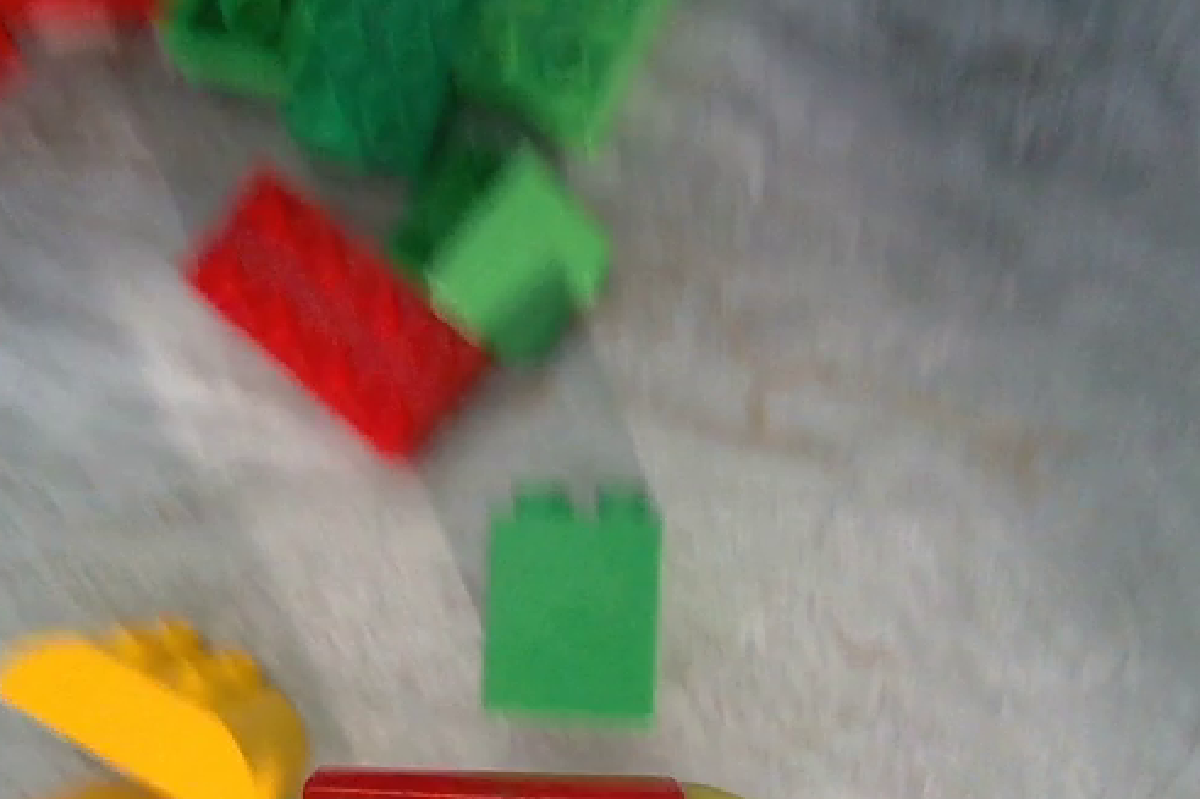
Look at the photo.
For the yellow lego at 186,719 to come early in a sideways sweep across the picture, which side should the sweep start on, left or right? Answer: Left
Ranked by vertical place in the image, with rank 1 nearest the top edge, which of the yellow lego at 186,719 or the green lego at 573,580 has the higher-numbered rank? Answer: The yellow lego
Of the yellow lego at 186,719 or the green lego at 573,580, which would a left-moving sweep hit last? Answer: The yellow lego
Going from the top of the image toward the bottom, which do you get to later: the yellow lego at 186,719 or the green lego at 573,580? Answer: The yellow lego
